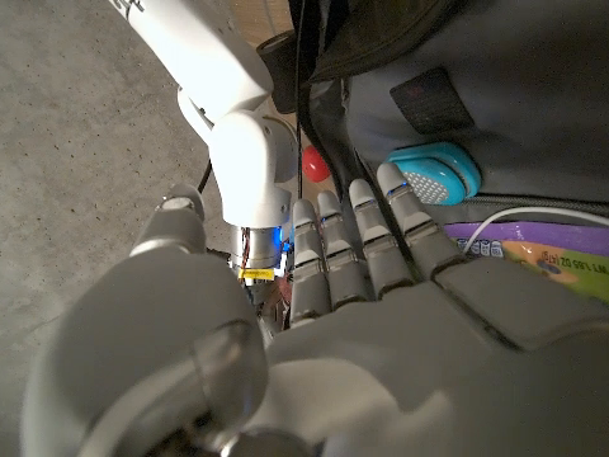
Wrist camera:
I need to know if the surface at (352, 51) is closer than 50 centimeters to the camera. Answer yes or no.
yes
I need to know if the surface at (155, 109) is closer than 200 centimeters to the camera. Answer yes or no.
yes
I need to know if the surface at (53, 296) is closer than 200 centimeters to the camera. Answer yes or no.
yes
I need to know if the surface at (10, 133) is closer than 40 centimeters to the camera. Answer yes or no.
no
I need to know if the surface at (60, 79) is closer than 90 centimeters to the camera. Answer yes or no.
yes
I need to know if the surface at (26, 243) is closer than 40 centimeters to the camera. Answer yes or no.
no
